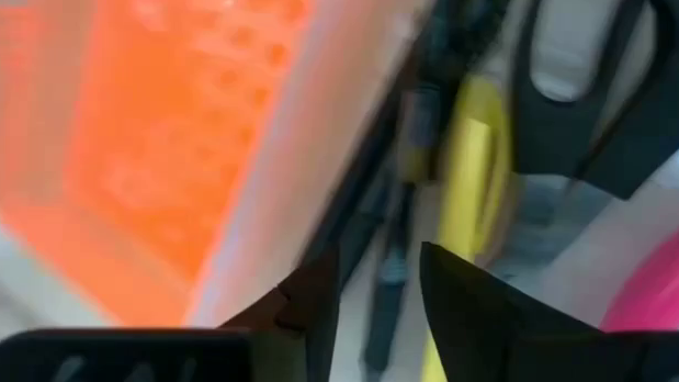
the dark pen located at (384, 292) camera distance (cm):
12.1
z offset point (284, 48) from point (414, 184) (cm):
2.1
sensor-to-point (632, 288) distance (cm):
9.6
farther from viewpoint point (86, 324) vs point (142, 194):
point (86, 324)
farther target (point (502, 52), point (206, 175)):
point (206, 175)
